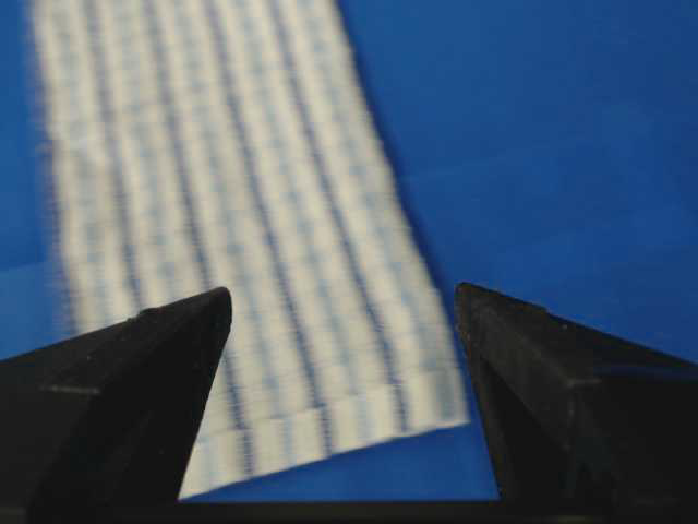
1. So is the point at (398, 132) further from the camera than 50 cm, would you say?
No
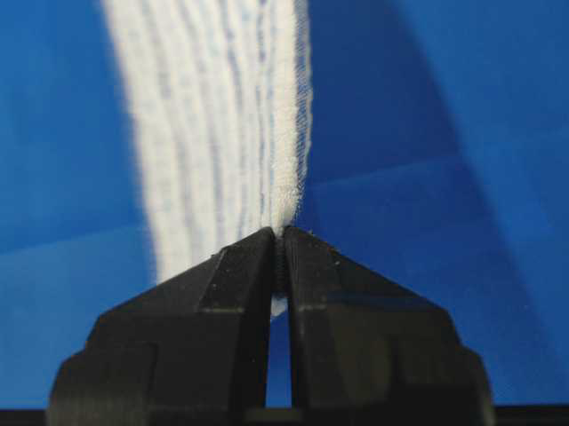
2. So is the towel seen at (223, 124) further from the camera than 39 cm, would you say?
No
